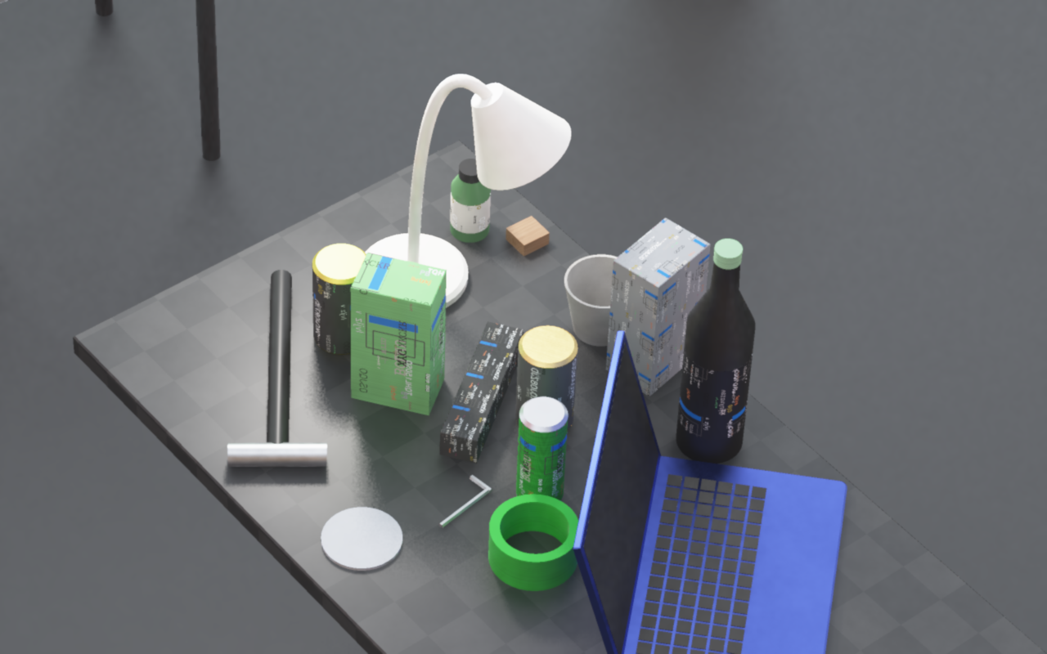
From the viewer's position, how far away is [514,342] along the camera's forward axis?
4.044m

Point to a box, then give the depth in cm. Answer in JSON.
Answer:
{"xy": [397, 333], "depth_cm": 393.0}

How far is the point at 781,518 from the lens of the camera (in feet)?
12.797

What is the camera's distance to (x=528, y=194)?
5.269 meters

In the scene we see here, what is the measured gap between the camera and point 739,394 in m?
3.905

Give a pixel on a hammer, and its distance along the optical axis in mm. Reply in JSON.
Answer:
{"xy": [278, 395], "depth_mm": 3991}

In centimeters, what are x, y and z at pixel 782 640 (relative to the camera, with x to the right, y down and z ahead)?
(27.7, 33.6, 377.7)

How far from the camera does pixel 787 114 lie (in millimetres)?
5417

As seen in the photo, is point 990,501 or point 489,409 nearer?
point 489,409

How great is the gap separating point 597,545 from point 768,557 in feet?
0.876

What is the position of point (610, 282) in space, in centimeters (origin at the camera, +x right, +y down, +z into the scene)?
(10.2, -5.2, 411.4)

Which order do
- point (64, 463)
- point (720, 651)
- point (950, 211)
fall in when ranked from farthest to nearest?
point (950, 211) → point (64, 463) → point (720, 651)

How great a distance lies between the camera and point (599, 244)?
519.8cm

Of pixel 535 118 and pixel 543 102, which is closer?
pixel 535 118

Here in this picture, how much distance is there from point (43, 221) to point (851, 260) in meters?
1.192

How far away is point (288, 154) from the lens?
531.5 centimetres

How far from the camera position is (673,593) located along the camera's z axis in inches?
150.31

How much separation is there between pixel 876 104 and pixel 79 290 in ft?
4.164

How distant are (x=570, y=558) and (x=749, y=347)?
0.999ft
